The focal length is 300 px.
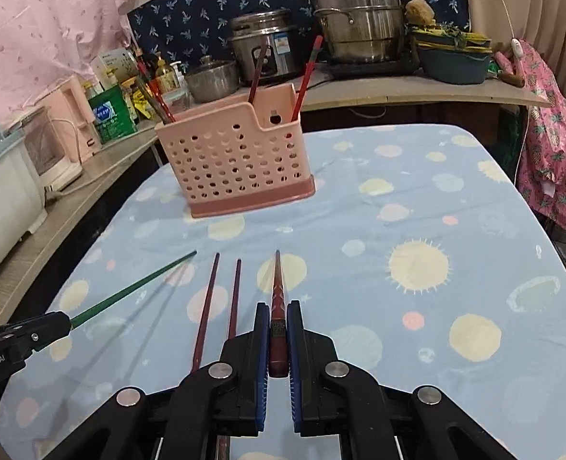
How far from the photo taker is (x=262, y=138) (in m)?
0.350

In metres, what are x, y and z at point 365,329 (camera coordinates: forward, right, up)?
(0.231, 0.069, -0.082)

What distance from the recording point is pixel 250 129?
34.1 centimetres

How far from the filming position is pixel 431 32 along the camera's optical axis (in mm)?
584

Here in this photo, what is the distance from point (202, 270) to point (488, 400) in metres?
0.314

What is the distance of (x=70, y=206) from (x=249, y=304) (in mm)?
429

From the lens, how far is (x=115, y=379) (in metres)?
0.238

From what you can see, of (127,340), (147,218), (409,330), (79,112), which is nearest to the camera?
(409,330)

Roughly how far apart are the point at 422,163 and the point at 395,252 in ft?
0.638

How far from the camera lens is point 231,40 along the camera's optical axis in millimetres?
854

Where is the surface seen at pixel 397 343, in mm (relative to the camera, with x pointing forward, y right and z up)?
(214, 92, -90)

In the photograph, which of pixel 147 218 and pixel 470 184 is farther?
pixel 147 218

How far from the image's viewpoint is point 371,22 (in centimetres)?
65.8

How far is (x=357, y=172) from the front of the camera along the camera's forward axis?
423mm

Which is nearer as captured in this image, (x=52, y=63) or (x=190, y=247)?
(x=190, y=247)

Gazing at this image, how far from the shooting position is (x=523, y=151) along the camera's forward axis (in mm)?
665

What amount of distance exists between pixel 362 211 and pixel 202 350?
9.28 inches
